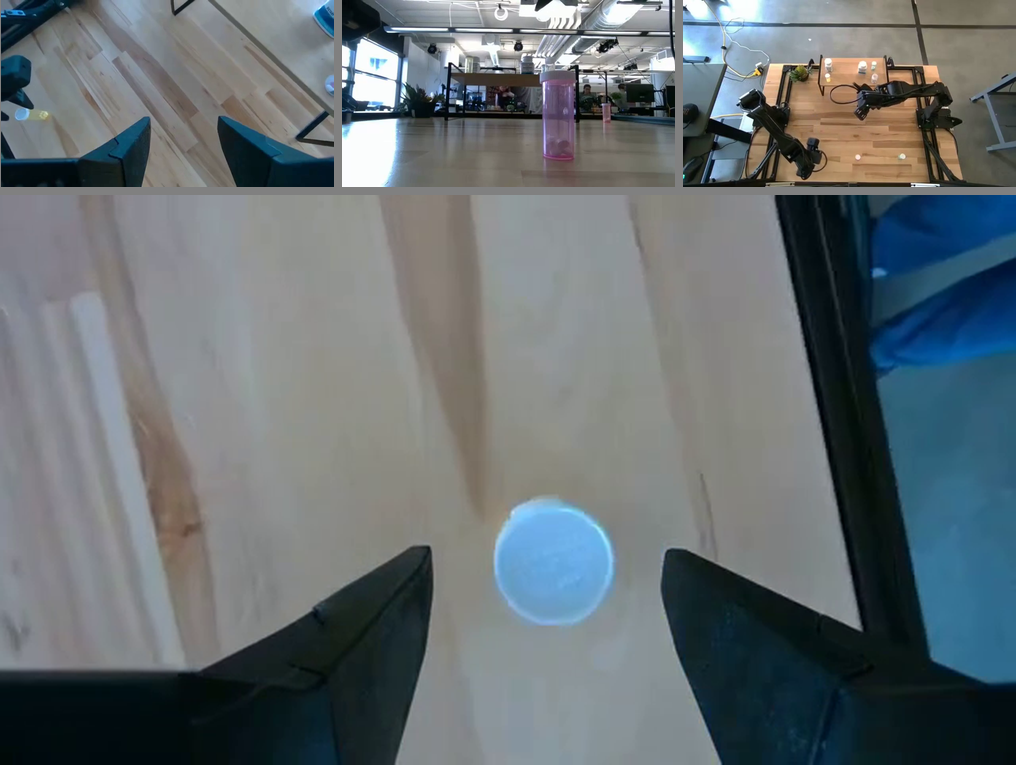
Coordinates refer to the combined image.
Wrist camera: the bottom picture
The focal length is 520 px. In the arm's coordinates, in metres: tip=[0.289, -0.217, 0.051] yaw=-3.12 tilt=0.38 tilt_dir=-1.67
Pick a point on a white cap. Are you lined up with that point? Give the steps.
White cap: at (553, 563)
Going straight down, the gripper lands at: (558, 572)
Offset right in the picture ≈ -0.001 m
Offset up in the picture ≈ 0.002 m
Picture right, in the arm's axes = (cos(yaw), sin(yaw)) = (cos(-3.12), sin(-3.12)) = (-1.000, -0.022)
Picture up, in the arm's axes = (-sin(yaw), cos(yaw)) = (0.022, -1.000)
Move = offset right × picture right + offset up × picture up = -0.001 × (-1.000, -0.022) + 0.002 × (0.022, -1.000) = (0.001, -0.002) m
New position = tip + move = (0.289, -0.217) + (0.001, -0.002) = (0.290, -0.219) m
Length of the move = √(0.001² + (-0.002)²) = 0.002 m
Lined up (within 0.02 m)? 0.002 < 0.02, so yes
